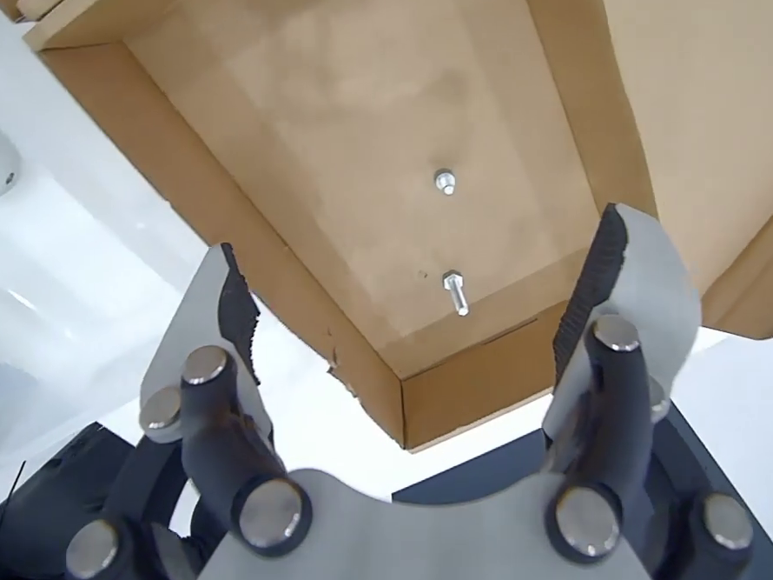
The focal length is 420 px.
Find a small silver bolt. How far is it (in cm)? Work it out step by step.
Position in the image: (452, 280)
Edges: (449, 271), (464, 315)
Size in pixels = √((464 - 449)² + (315 - 271)²) = 46 px
Actual size ≈ 3.4 cm
Depth = focal length × actual size / size in pixels = 420 × 3.4 / 46 = 31.0 cm
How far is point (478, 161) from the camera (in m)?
0.273
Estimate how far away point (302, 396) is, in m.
0.359
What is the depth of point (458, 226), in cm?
29.5
